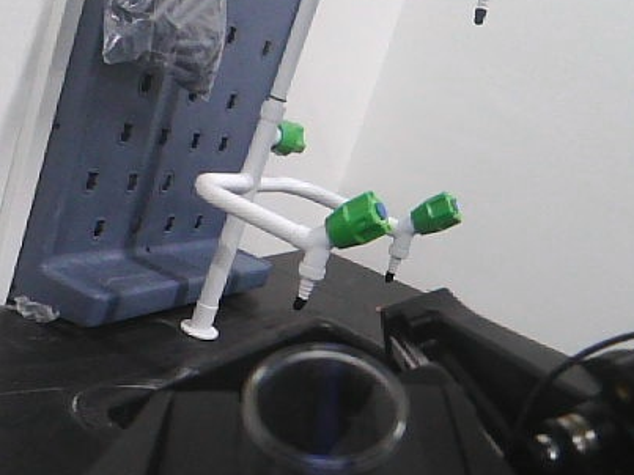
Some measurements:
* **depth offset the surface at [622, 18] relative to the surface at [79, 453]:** 0.72 m
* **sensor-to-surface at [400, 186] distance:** 1.48 m
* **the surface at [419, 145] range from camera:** 1.46 m
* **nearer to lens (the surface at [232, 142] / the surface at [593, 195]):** the surface at [232, 142]
